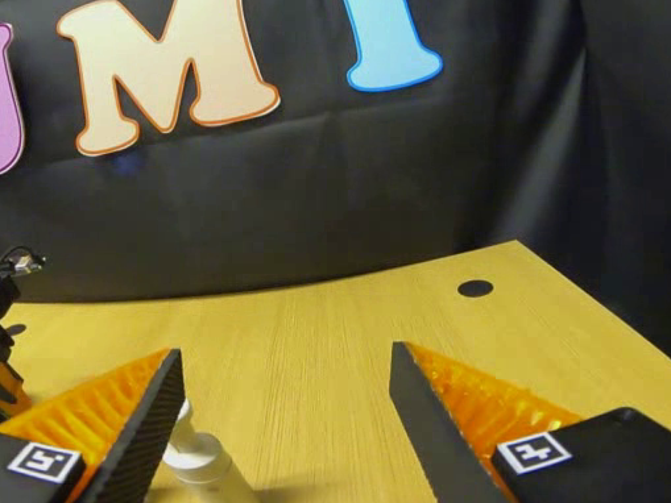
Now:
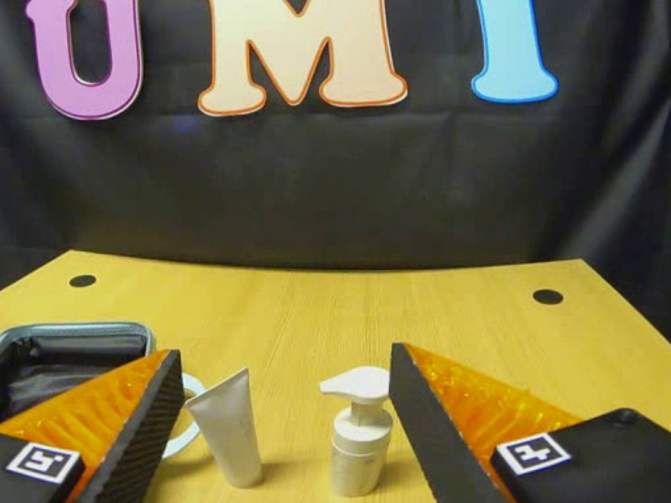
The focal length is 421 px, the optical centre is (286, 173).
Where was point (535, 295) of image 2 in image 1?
[461, 289]
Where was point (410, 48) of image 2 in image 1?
[278, 52]
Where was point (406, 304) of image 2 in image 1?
[320, 318]
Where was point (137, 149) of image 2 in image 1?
[36, 199]
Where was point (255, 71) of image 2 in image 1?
[125, 105]
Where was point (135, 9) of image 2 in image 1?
[7, 64]
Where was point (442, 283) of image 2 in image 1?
[359, 290]
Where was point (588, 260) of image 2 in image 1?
[523, 240]
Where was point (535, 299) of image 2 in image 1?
[461, 293]
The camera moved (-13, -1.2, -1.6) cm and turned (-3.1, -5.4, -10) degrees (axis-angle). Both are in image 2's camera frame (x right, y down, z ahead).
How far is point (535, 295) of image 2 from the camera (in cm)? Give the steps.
Same point in image 1: (461, 289)
Lens distortion: too large to triangulate
Depth by eye ~ 60.4 cm
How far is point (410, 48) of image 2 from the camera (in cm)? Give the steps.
Same point in image 1: (278, 52)
Lens distortion: too large to triangulate
Depth by eye ~ 69.5 cm
